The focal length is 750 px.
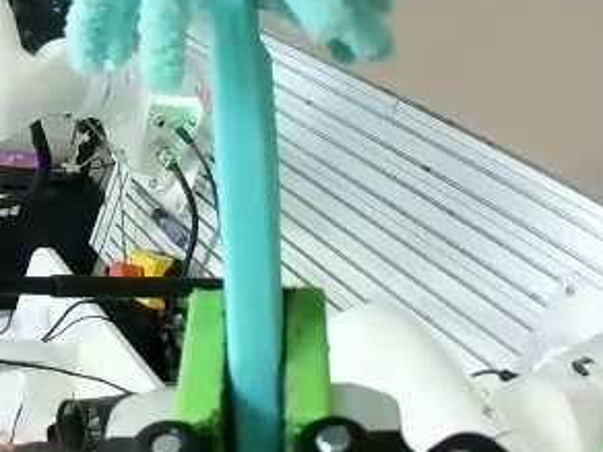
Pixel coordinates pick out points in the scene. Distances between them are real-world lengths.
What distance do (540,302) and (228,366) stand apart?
0.68m

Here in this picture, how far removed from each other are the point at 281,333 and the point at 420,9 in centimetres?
62.5

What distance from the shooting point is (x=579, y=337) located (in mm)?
711

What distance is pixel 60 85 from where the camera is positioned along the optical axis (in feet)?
3.14

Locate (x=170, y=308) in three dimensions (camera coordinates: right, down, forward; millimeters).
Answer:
(-199, 128, 1127)

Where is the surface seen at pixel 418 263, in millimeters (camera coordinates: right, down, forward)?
(135, 44, 858)

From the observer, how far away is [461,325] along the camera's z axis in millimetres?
815

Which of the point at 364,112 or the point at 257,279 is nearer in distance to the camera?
the point at 257,279

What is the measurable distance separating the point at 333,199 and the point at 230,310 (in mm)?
834

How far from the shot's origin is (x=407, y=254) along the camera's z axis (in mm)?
870

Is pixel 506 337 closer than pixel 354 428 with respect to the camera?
No

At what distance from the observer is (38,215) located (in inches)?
92.40

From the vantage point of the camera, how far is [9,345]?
3.453 feet

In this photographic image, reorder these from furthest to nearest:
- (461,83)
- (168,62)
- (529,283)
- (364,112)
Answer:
(364,112) → (529,283) → (461,83) → (168,62)

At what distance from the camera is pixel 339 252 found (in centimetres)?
93.9

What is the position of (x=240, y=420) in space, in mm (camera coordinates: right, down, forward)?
(-10, 33, 122)

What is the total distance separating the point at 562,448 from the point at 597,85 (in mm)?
298

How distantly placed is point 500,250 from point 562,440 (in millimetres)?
363

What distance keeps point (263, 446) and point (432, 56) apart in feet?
2.01

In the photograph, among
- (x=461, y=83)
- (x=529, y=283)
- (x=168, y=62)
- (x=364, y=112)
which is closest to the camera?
(x=168, y=62)

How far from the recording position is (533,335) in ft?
2.46

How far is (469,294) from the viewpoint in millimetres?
809
